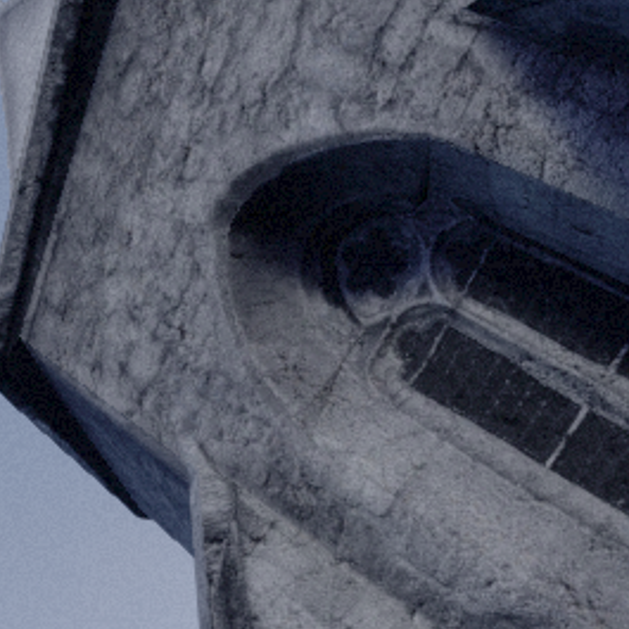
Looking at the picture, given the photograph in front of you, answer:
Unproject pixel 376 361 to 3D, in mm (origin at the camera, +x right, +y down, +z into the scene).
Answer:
(261, 237, 3642)

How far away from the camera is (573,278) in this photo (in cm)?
330

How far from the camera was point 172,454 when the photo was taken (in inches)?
148

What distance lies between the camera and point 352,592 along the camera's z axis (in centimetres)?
325

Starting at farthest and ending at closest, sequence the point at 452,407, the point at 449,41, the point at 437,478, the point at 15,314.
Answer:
the point at 15,314 → the point at 452,407 → the point at 437,478 → the point at 449,41

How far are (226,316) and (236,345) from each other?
14 centimetres

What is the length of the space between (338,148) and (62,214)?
1631mm

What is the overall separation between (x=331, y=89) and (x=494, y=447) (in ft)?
5.39

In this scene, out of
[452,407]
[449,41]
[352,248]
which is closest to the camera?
[449,41]

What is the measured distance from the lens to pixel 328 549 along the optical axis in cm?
335

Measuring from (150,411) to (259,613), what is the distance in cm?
119

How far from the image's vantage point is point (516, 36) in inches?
114

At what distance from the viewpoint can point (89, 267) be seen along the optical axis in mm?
3909

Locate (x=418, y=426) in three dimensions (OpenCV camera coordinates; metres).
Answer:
(0.43, 0.50, 3.42)

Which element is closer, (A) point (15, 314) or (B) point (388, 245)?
(B) point (388, 245)

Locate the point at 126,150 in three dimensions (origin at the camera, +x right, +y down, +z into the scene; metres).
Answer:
(-0.95, -0.80, 3.75)

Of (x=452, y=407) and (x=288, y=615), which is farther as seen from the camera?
(x=452, y=407)

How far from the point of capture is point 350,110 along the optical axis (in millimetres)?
3174

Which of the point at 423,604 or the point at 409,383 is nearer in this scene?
the point at 423,604

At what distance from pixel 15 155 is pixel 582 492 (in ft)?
15.5

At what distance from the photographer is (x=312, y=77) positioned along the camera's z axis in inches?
128

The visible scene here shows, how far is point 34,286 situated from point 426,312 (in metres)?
2.14

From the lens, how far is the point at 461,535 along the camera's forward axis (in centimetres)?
308
